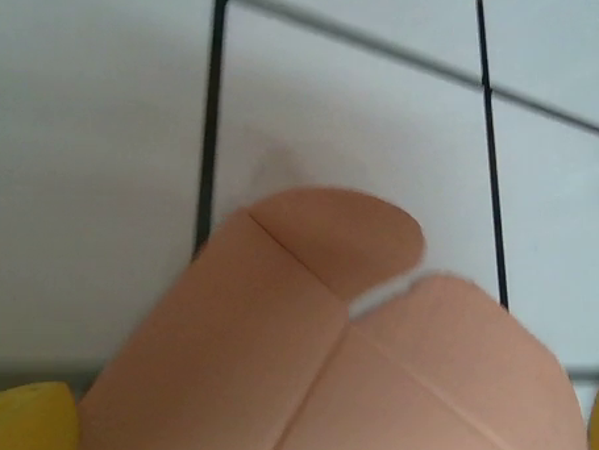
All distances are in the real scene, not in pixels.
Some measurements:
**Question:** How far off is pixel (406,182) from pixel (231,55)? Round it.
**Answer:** Roughly 6 cm.

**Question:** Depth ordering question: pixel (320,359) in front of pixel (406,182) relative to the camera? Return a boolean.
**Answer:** true

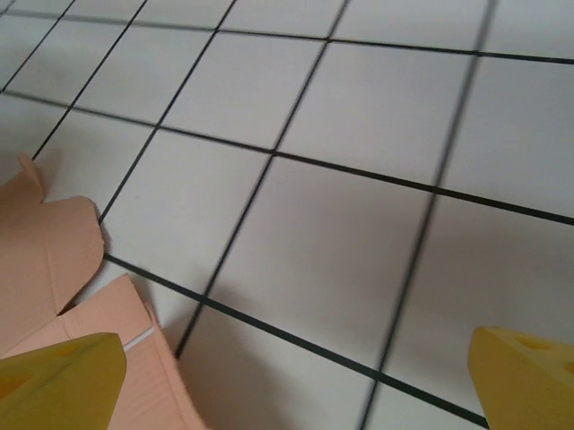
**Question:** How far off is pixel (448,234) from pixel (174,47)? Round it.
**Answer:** Roughly 26 cm.

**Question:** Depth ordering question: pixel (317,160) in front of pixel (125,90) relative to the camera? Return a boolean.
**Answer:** true

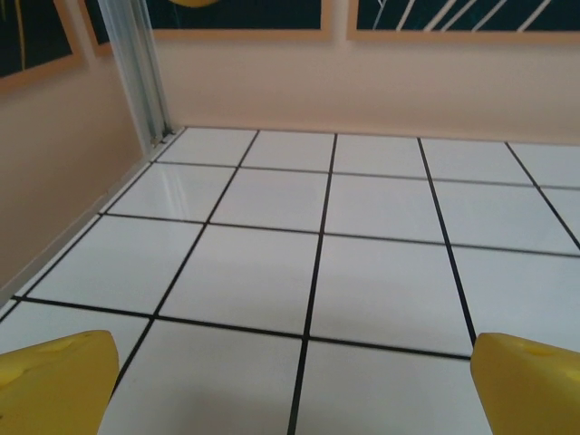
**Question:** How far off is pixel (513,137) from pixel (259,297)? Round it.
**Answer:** Roughly 40 cm.

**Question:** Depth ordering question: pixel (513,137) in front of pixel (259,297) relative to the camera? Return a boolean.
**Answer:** false

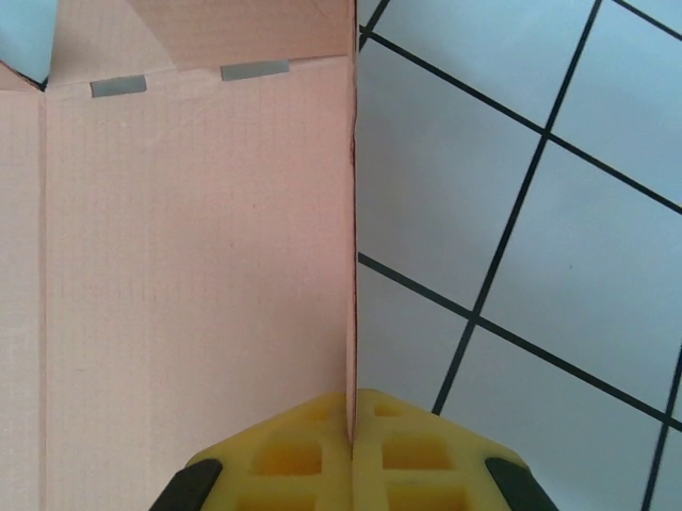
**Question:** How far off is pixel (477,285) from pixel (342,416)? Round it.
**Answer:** Roughly 12 cm.

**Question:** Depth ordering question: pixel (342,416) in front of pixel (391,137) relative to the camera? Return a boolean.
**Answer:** true

